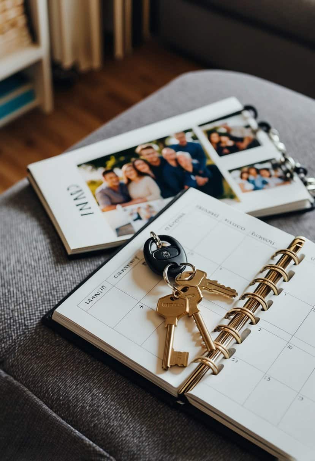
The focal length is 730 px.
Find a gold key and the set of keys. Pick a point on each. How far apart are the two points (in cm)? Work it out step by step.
Gold key: pixel (171, 319), depth ≈ 56.6 cm
Set of keys: pixel (181, 295), depth ≈ 57.9 cm
Gap across the image ≈ 2.0 cm
Depth gap = 57.9 − 56.6 = 1.3 cm
Straight-line distance = √(gap across the image² + depth gap²) = √(2.0² + 1.3²) = 2.4 cm
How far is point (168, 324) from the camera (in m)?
0.56
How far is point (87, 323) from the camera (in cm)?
57.0
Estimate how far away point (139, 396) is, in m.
0.56
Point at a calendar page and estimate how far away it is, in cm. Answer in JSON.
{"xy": [141, 290], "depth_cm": 59.2}
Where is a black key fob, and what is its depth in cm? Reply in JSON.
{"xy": [165, 255], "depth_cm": 60.2}
